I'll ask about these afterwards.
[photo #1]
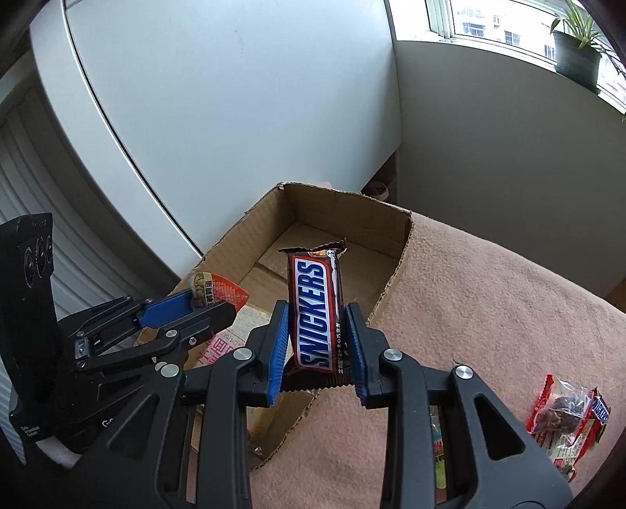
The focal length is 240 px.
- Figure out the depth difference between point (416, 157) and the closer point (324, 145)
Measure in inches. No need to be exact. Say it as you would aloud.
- Ten inches
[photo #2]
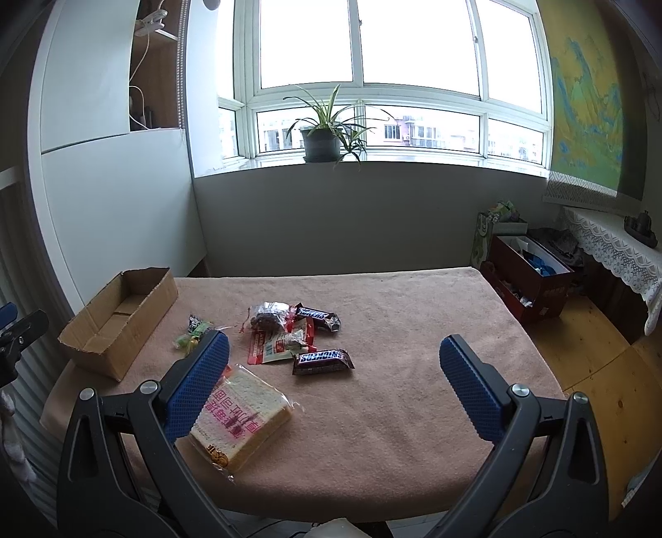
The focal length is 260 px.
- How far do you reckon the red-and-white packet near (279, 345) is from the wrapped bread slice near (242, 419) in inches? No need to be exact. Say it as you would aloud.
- Five inches
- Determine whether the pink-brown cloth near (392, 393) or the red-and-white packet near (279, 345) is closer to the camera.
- The pink-brown cloth
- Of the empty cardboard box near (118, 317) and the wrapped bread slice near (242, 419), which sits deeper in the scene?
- The empty cardboard box
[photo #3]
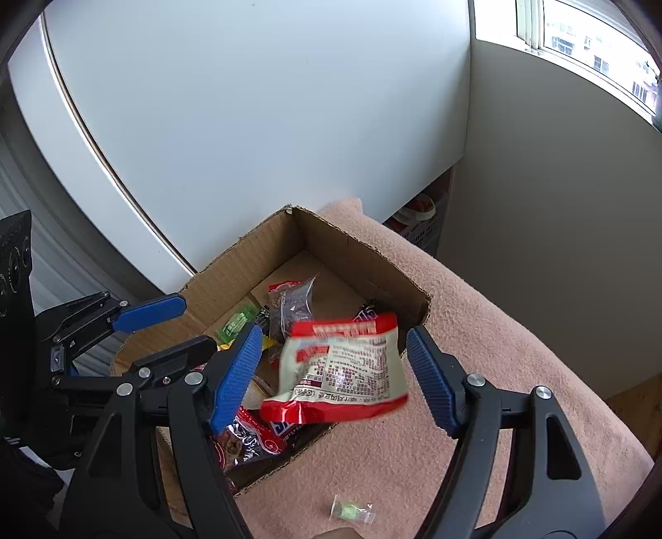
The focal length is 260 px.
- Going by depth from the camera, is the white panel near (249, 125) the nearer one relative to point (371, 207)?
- Yes
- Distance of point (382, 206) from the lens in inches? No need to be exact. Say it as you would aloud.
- Seventeen inches
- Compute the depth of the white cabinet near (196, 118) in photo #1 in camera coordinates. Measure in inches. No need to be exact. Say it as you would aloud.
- Eight inches
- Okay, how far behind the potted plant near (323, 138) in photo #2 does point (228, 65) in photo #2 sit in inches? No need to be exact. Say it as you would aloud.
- Twelve inches
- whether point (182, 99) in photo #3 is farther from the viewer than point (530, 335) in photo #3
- No
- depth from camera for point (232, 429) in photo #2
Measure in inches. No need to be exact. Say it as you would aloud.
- Eight inches
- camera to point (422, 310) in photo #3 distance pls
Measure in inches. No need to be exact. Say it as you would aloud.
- Seven inches
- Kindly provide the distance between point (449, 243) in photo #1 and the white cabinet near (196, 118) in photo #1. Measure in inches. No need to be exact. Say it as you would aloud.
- Twelve inches
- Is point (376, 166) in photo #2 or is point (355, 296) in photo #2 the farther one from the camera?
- Point (376, 166) in photo #2
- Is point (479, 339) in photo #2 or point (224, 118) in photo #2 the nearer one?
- Point (479, 339) in photo #2
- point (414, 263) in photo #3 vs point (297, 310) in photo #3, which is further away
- Point (414, 263) in photo #3
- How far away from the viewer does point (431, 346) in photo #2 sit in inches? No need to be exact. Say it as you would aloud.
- Thirteen inches
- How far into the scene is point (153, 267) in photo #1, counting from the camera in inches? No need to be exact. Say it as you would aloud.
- Thirteen inches
